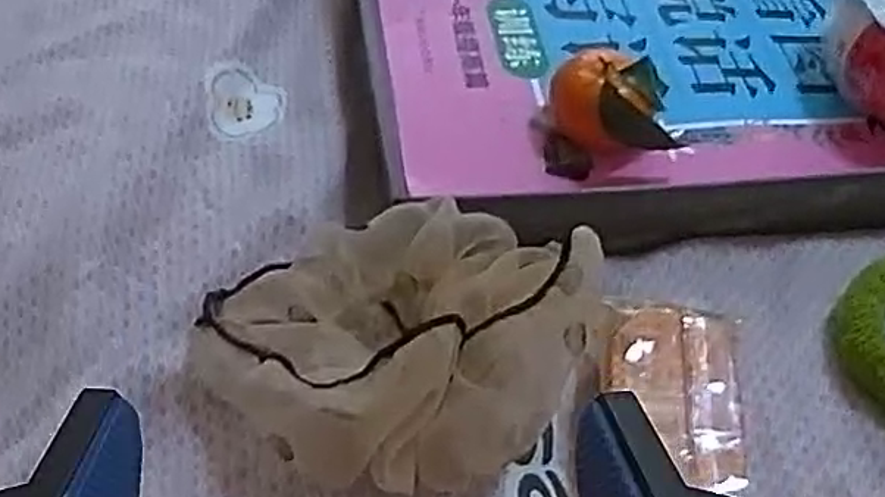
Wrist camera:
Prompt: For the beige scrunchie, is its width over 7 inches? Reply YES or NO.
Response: NO

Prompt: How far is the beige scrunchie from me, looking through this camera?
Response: 8.6 inches

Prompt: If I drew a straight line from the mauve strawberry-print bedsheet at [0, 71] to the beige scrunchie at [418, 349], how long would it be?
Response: 8.6 inches

